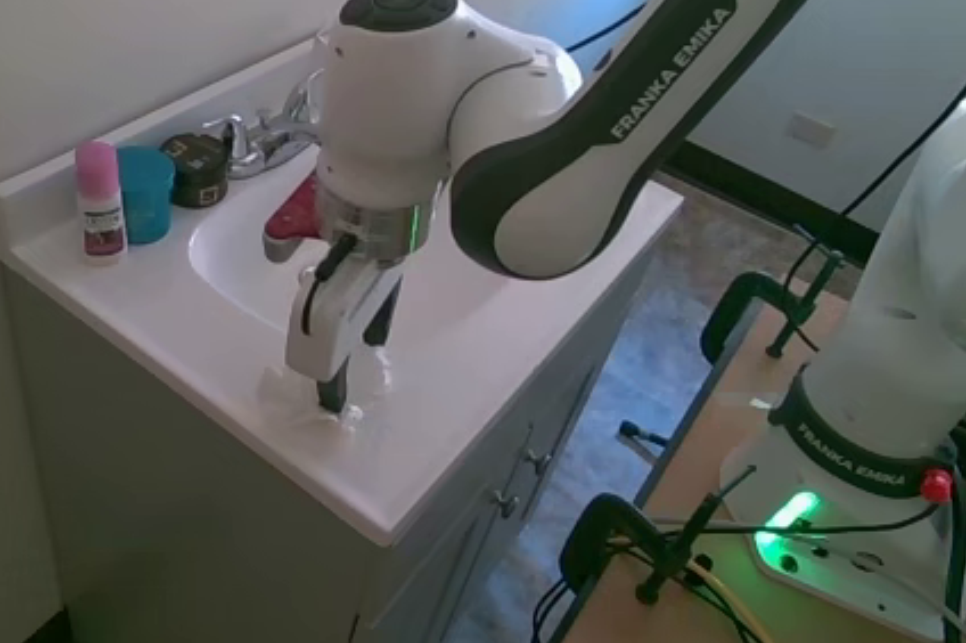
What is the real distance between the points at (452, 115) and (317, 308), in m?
0.156
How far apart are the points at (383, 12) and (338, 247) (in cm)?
16.1
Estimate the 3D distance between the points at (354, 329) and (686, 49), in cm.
30.6
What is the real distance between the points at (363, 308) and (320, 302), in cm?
6.5
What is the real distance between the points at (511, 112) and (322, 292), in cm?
17.3
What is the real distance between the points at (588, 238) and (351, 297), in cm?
17.7
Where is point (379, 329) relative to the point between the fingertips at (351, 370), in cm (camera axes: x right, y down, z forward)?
2.4, -3.5, 1.1
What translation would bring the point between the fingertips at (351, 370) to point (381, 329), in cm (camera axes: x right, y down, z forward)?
2.6, -3.5, 1.0
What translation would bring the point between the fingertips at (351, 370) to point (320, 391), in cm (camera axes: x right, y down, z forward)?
-2.6, 1.2, -4.8
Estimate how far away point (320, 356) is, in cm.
62.3
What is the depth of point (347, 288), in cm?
61.0
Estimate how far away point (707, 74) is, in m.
0.462
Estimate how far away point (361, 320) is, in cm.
66.4
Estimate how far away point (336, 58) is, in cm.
54.9
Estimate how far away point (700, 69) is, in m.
0.460
